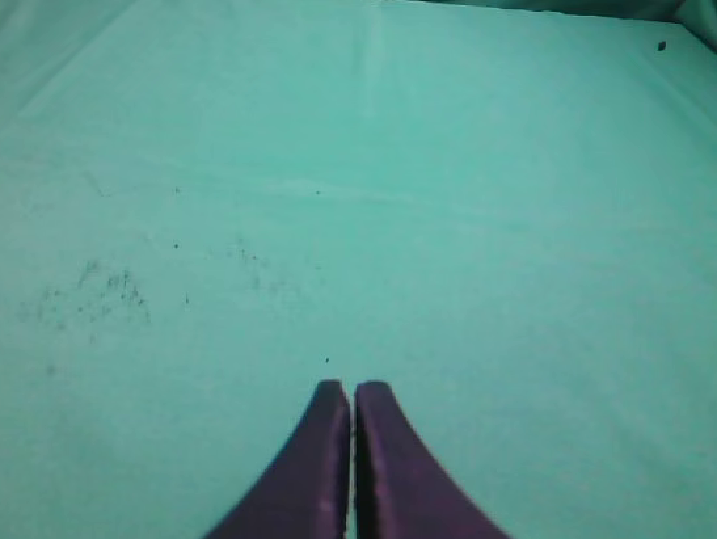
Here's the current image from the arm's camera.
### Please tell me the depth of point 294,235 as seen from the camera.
36.6 cm

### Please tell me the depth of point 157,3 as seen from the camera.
63.0 cm

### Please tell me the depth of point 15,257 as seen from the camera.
34.2 cm

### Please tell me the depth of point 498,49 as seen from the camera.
57.4 cm

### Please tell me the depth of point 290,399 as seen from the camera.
28.3 cm

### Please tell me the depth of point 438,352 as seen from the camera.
30.6 cm

